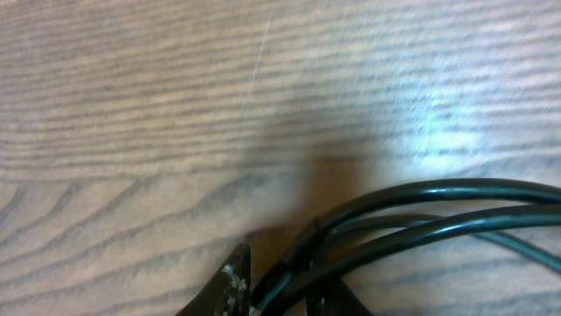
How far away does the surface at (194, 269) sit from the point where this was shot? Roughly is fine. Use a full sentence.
The surface at (194, 269) sits 109mm from the camera.
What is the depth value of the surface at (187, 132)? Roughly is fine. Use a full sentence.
The surface at (187, 132) lies at roughly 112mm from the camera.
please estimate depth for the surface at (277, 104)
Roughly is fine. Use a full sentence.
The range from the camera to the surface at (277, 104) is 104mm.
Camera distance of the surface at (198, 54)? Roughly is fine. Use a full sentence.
As far as I can tell, the surface at (198, 54) is 113mm from the camera.
